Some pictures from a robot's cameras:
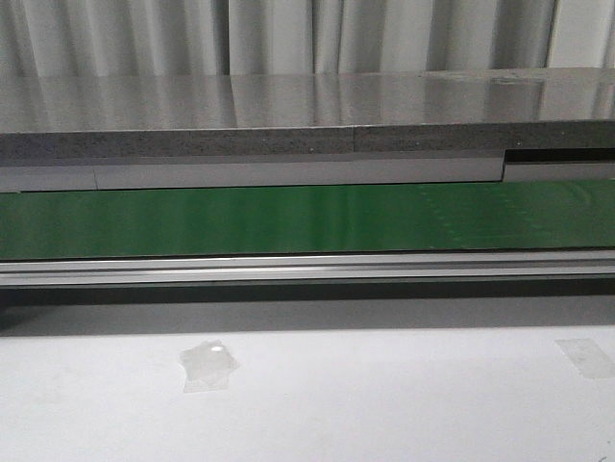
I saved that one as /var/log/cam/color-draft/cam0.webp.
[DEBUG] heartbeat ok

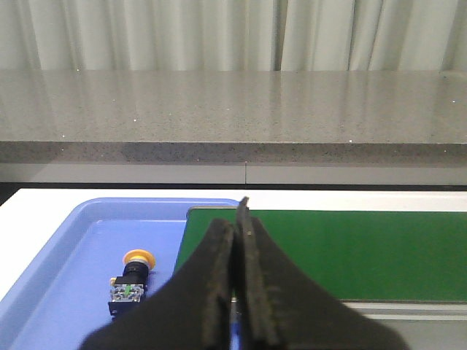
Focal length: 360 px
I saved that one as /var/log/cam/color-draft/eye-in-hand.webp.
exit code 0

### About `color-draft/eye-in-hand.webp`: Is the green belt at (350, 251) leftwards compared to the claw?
no

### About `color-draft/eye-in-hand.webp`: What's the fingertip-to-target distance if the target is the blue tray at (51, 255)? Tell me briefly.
Around 16.5 inches to the blue tray at (51, 255).

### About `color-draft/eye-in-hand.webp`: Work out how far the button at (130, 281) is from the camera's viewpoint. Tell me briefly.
Somewhere near 15.7 inches.

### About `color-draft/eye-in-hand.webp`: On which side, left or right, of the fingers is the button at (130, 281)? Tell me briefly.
That's left.

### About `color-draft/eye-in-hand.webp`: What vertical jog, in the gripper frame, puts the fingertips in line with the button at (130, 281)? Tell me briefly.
It's 7.6 inches down.

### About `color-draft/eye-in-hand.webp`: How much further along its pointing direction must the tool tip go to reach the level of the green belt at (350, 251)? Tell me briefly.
Estimated 9.0 inches.

